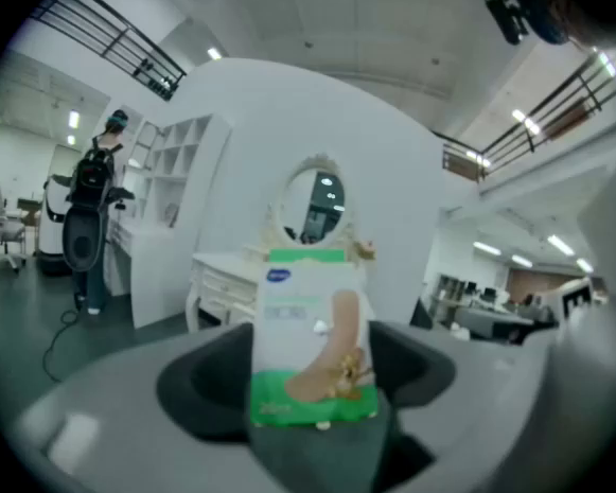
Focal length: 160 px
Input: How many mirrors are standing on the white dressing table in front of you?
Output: There is one mirror on the dressing table.
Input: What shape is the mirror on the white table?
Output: The mirror is oval.
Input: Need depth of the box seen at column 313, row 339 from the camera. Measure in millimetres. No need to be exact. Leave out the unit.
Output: 80
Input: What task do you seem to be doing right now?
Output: You seem to be holding a small green and white packet in your gripper, perhaps to move it somewhere.
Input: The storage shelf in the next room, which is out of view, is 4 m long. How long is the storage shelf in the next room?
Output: The storage shelf in the next room is 4 m long.
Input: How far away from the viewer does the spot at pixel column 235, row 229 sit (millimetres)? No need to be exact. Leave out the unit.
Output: 1224
